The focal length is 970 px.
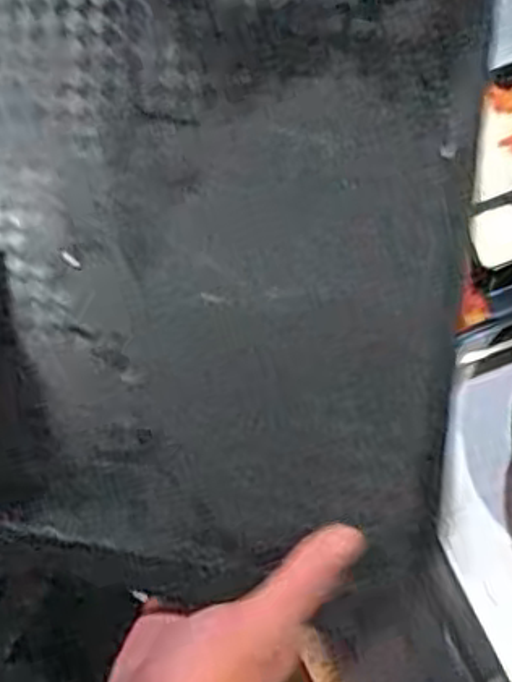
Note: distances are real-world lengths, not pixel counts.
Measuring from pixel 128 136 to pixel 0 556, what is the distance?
0.706 feet

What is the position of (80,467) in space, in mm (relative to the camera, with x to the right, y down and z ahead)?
(-88, 63, 487)

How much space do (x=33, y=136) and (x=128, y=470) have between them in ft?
0.550

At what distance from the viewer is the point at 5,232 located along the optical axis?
0.485 meters

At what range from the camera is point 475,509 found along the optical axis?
0.685m

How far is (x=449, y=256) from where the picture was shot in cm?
41.3

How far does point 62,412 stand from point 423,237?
19.8 cm

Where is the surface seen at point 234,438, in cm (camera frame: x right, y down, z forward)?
(-1.0, 4.7, 46.8)

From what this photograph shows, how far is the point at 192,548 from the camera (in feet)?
1.574

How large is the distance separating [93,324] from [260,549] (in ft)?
0.446

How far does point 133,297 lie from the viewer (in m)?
0.467

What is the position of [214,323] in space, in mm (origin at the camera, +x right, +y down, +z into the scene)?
(-19, -8, 458)

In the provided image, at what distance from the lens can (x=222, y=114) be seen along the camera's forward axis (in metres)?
0.438

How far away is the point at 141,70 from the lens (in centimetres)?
44.3

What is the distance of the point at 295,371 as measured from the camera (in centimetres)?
45.1

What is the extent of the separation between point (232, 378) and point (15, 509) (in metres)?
0.131

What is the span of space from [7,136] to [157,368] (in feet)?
0.432

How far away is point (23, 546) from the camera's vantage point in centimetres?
48.8
